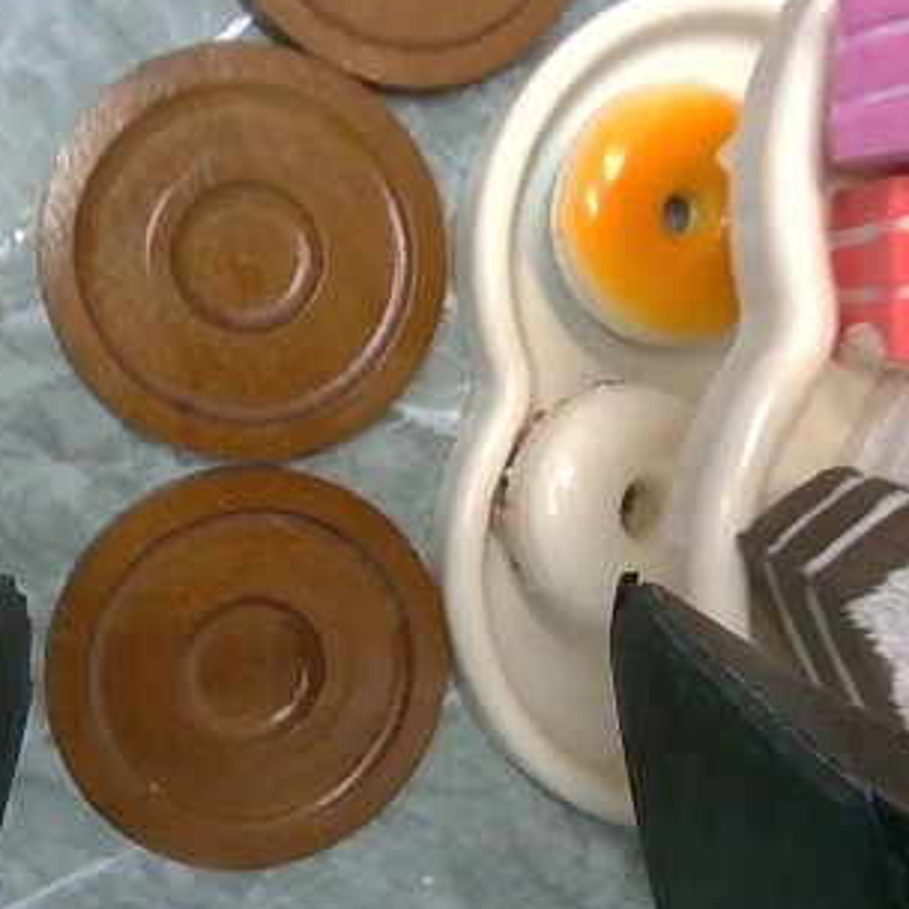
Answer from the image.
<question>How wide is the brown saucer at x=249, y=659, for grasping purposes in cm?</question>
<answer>10.8 cm.</answer>
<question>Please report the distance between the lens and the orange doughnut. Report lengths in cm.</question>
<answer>31.3 cm.</answer>
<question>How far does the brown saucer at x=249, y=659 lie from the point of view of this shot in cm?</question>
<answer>31.9 cm.</answer>
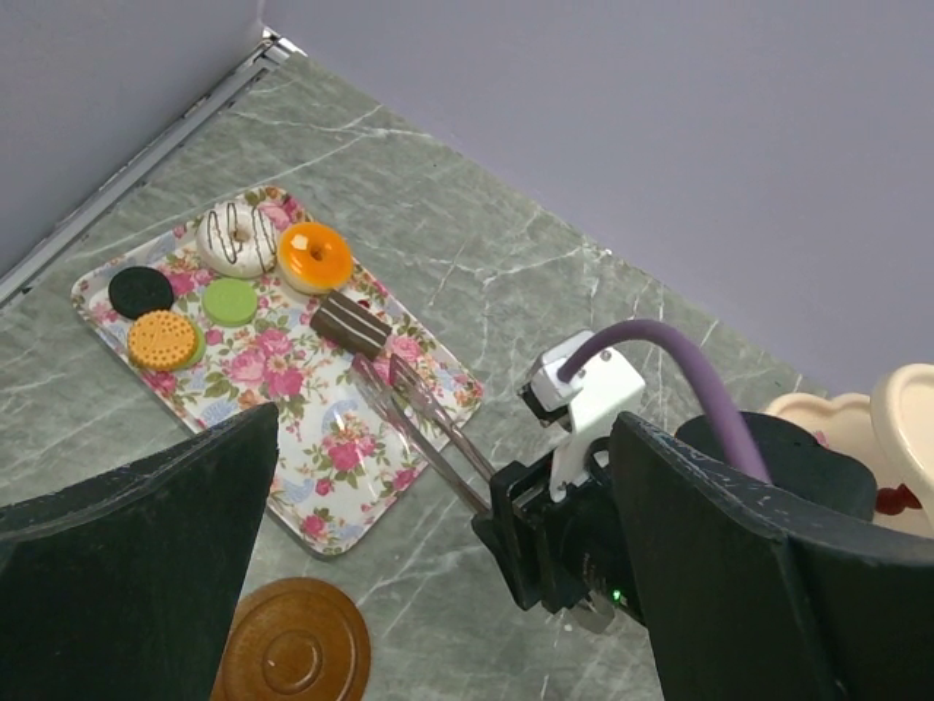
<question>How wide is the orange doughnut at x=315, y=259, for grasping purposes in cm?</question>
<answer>6.4 cm.</answer>
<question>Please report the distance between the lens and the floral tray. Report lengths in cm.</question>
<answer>47.2 cm.</answer>
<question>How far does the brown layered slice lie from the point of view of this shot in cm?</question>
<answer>49.7 cm.</answer>
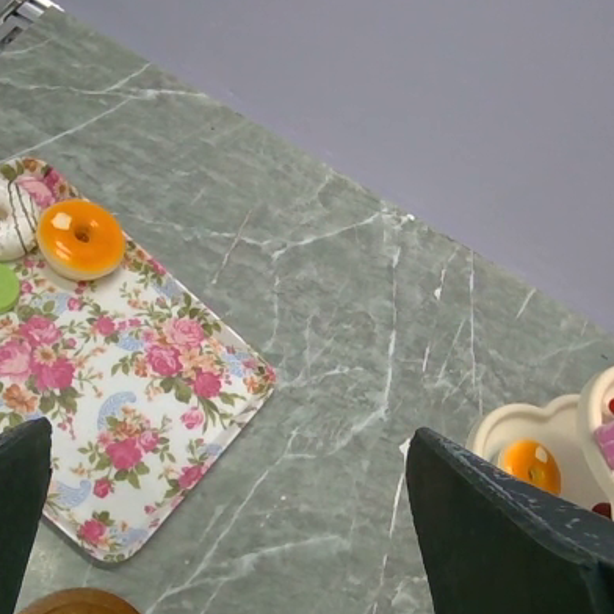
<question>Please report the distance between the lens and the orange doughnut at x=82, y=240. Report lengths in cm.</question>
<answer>50.2 cm.</answer>
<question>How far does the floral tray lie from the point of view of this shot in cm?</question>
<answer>48.9 cm.</answer>
